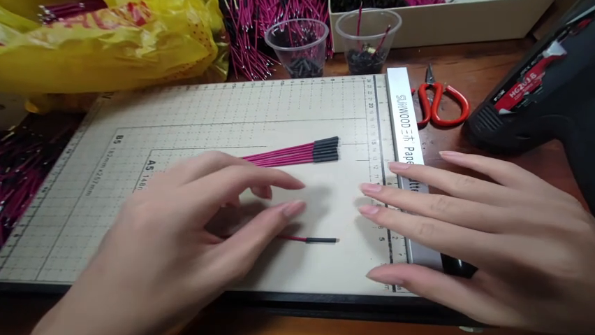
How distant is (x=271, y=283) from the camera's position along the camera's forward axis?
5.20 inches

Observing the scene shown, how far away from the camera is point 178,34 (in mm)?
223

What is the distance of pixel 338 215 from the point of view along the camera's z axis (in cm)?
14.5

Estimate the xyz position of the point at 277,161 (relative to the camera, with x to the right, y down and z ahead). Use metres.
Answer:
(-0.014, -0.005, 0.181)

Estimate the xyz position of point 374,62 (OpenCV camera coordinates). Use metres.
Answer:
(0.087, -0.153, 0.251)

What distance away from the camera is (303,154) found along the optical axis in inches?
7.03

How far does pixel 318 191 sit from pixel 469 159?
0.102 m

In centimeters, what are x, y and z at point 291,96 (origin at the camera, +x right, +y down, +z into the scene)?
(-0.3, -8.6, 22.0)

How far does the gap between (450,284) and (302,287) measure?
8.5 cm

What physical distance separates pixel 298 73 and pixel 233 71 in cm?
10.1

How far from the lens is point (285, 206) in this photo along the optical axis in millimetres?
130

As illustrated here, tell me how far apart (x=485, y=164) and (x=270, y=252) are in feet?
0.499

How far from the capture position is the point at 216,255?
0.342 feet

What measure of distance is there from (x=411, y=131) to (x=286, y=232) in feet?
0.446

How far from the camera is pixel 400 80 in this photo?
191 millimetres

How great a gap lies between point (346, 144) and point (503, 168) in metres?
0.106

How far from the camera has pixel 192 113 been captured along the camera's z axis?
0.236 meters

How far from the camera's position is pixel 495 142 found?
0.167 meters
